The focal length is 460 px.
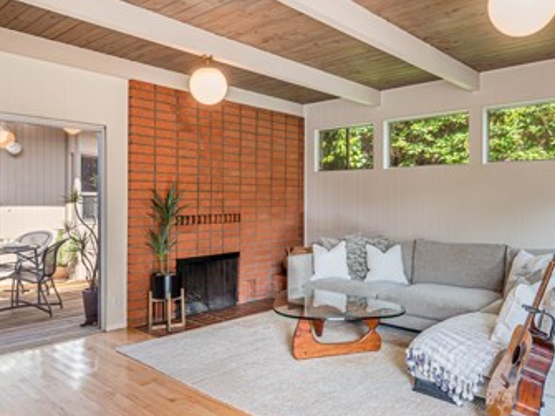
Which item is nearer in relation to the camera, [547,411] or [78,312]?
[547,411]

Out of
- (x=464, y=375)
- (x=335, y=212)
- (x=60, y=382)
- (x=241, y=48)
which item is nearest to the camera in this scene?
(x=464, y=375)

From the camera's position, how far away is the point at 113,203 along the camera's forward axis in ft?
15.2

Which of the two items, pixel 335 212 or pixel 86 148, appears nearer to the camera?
pixel 86 148

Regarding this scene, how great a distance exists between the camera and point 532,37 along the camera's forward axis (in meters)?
3.86

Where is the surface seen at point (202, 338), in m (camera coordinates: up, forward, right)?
(-1.21, 4.31, -0.69)

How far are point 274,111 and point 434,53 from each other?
101 inches

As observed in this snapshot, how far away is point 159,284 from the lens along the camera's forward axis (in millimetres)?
4746

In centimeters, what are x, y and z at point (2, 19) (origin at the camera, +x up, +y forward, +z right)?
(144, 357, -209)

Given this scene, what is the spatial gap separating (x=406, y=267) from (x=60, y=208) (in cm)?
383

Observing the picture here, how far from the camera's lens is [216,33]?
3855mm

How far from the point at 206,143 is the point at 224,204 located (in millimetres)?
785

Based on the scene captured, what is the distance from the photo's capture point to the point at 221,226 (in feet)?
18.7

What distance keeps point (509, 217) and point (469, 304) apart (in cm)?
126

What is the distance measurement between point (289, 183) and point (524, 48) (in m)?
3.33

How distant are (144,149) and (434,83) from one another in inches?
131

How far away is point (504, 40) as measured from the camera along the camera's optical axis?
395 cm

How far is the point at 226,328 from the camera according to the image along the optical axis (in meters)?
4.65

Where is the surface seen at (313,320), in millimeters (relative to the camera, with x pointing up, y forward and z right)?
(-880, 3617, 288)

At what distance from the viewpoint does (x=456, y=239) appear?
5105 mm

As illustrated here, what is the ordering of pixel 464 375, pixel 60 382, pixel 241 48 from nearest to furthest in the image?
pixel 464 375, pixel 60 382, pixel 241 48

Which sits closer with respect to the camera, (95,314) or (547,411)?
(547,411)

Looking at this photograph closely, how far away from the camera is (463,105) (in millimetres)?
5086
